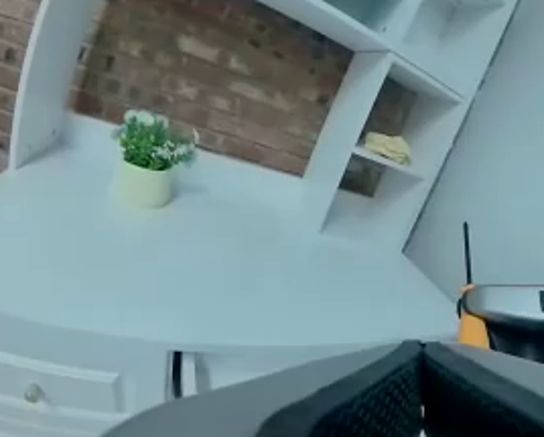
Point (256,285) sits 57 cm from the camera.
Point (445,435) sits 8 cm from the camera.
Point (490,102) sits 94 cm from the camera.
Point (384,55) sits 64 cm from the camera.
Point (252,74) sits 89 cm from the camera.
